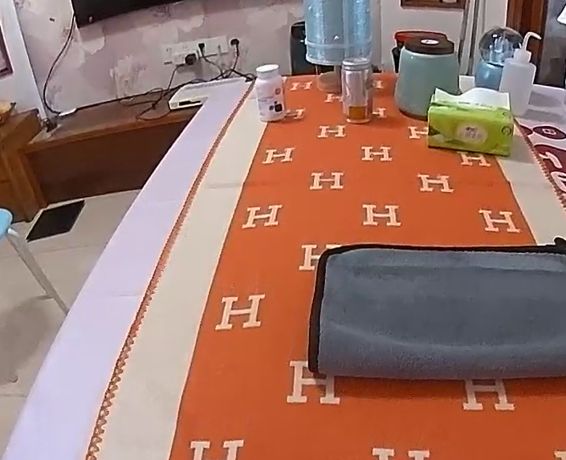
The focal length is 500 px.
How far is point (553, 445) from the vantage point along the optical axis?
1.062ft

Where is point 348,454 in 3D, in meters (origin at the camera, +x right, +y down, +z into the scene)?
(0.049, 0.172, 0.350)

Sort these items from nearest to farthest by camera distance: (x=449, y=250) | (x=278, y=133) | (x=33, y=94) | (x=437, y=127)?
(x=449, y=250) → (x=437, y=127) → (x=278, y=133) → (x=33, y=94)

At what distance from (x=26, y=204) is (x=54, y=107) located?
1.961 ft

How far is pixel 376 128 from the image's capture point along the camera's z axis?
33.00 inches

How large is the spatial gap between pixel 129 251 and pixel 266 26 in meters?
1.941

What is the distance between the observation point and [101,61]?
2.417 metres

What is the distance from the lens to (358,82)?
2.701 feet

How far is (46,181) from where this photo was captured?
7.919 ft

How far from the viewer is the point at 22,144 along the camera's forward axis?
2.311 metres

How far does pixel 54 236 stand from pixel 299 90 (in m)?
1.643

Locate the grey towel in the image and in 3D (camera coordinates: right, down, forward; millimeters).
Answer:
[462, 316], at (169, 78, 439)

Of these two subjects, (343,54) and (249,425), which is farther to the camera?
(343,54)

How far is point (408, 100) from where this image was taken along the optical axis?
0.856 metres

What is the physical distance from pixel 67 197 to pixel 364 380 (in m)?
2.409

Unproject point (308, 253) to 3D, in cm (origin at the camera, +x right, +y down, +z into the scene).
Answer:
(2.9, 2.7, 56.7)

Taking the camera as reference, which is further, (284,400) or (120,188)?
(120,188)

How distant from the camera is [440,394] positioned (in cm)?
38.4

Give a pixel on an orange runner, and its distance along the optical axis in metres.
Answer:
[390,453], 0.345 metres
